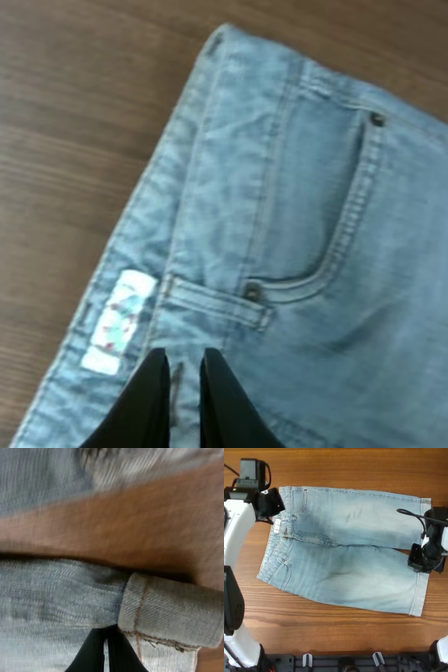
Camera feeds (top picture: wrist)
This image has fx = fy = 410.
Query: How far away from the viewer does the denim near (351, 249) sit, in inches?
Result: I'd estimate 8.7 inches.
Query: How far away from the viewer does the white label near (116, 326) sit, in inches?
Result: I'd estimate 7.6 inches.
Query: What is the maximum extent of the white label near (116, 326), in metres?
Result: Somewhere around 0.052 metres.
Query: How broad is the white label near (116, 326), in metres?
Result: It measures about 0.018 metres.
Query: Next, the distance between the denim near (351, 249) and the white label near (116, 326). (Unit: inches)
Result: Roughly 5.2 inches.
